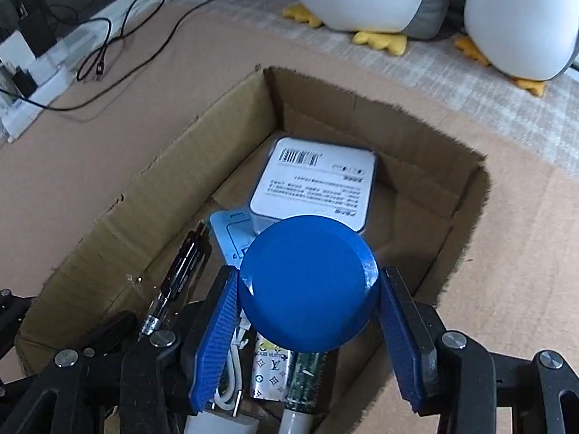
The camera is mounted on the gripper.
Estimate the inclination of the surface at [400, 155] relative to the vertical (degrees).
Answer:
roughly 10°
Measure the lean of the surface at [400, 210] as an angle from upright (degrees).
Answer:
roughly 89°
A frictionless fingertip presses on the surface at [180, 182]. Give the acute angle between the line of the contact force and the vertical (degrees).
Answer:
roughly 84°
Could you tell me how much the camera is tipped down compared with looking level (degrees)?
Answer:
roughly 62°
